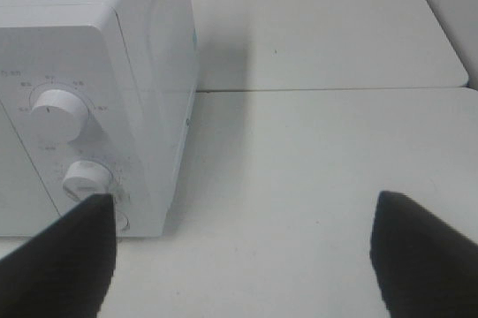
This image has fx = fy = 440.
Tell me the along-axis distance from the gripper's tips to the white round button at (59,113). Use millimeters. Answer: 188 millimeters more.
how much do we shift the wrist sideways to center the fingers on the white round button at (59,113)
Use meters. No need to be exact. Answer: That's 0.12 meters to the left.
